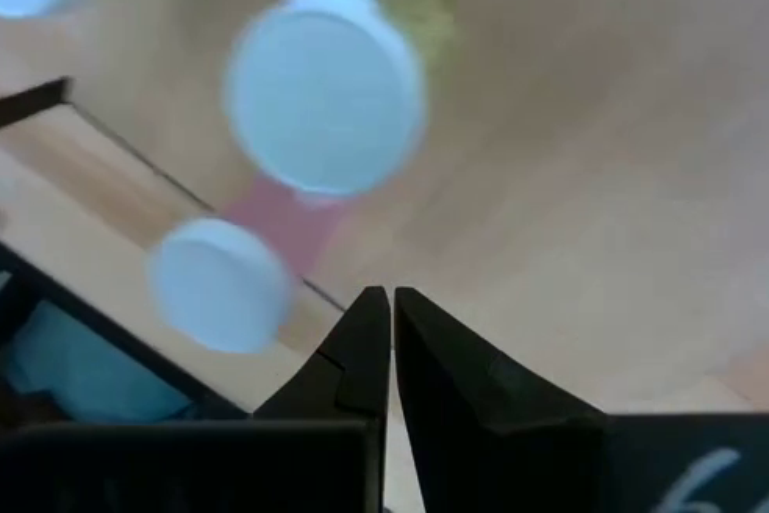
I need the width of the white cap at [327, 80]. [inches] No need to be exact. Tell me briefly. To grasp the white cap at [327, 80], the gripper must open about 1in.
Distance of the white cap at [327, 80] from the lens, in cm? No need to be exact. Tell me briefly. From where the picture was taken, the white cap at [327, 80] is about 7cm away.
